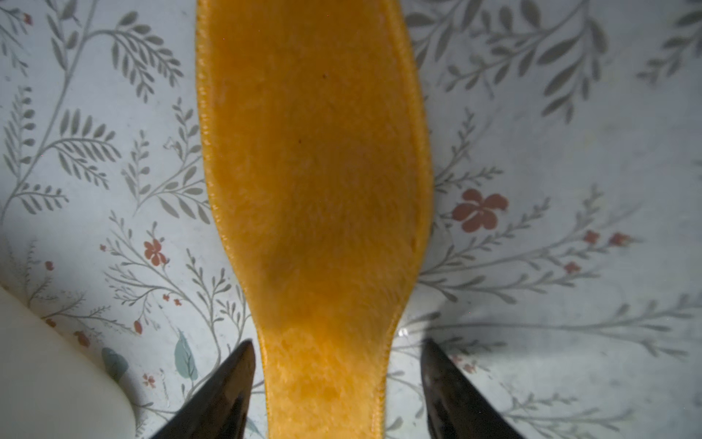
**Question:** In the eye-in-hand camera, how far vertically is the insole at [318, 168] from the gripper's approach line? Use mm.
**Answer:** 64 mm up

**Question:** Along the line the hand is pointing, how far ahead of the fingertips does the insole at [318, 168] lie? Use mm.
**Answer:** 18 mm

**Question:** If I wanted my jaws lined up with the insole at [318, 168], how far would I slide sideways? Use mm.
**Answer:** 8 mm left

